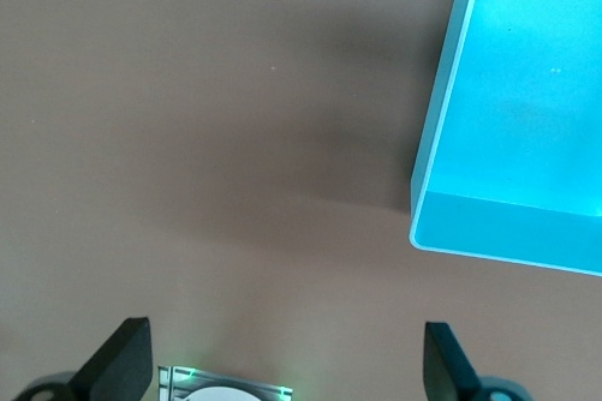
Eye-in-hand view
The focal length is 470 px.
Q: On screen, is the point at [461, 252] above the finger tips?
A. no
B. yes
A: B. yes
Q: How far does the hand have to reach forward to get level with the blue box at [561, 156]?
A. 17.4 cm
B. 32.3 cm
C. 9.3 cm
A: B. 32.3 cm
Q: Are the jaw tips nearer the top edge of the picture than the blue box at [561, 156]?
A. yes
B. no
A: B. no
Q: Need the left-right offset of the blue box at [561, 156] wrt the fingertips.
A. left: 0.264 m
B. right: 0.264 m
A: B. right: 0.264 m
